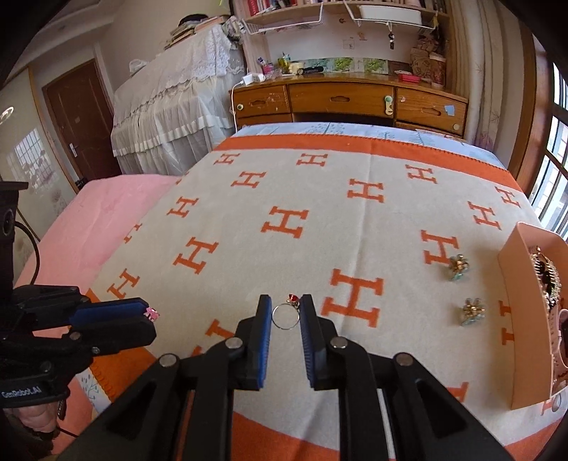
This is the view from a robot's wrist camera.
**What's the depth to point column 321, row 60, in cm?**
103.3 cm.

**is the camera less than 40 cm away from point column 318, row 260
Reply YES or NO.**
YES

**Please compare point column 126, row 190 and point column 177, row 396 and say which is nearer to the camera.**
Should be point column 177, row 396.

